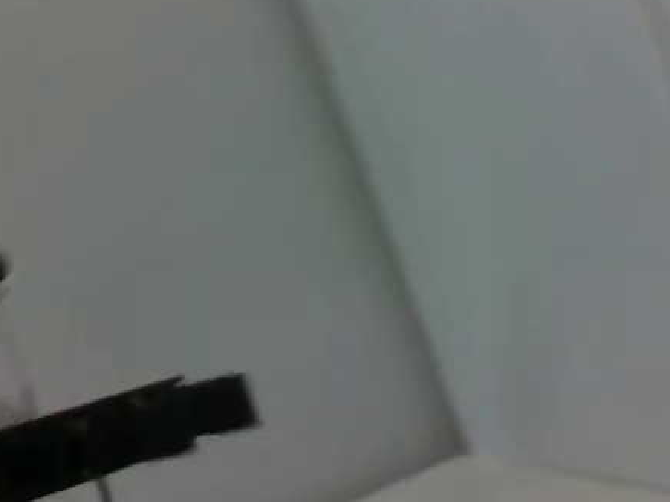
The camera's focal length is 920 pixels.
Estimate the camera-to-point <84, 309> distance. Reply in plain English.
Looks like 75.5 centimetres.
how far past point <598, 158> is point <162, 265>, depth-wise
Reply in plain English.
14.6 centimetres farther.
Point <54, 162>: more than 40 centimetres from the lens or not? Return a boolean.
true
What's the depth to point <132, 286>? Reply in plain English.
I'd say 77.0 centimetres.
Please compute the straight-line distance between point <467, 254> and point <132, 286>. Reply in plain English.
I get 28.1 centimetres.
